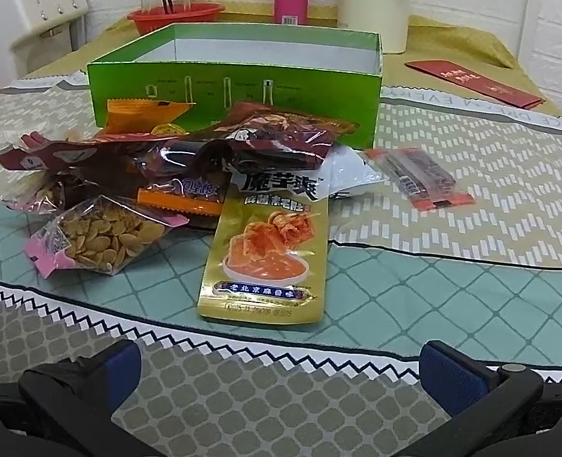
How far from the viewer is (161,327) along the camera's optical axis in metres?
0.211

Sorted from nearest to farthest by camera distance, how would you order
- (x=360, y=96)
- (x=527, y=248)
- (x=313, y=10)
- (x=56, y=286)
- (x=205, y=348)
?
(x=205, y=348) → (x=56, y=286) → (x=527, y=248) → (x=360, y=96) → (x=313, y=10)

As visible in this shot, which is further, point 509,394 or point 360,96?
point 360,96

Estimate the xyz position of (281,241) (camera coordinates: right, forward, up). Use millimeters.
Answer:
(0, 241, -7)

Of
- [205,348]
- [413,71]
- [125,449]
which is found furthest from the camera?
[413,71]

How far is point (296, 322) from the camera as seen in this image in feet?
0.684

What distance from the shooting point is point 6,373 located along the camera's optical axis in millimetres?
178

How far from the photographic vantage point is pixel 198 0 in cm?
81.7

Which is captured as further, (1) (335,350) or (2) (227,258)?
(2) (227,258)

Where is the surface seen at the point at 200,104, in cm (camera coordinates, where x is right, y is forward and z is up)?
(-7.2, 37.7, 11.2)

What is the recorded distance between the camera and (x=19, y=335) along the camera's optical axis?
19.9 centimetres

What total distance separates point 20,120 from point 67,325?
360mm

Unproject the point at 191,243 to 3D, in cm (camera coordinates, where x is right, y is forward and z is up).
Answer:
(-5.5, 26.5, -0.9)

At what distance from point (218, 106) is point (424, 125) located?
0.213 m

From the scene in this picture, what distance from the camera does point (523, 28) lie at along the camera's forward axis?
72.0 centimetres

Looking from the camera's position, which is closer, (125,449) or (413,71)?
(125,449)

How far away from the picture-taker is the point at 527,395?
0.072 meters

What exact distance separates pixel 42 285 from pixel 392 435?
206 millimetres

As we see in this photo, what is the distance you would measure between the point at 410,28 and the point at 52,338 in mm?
810

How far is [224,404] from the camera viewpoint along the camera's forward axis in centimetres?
17.7

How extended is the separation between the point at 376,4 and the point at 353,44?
231mm

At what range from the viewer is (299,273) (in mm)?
228

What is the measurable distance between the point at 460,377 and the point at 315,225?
15.7 centimetres
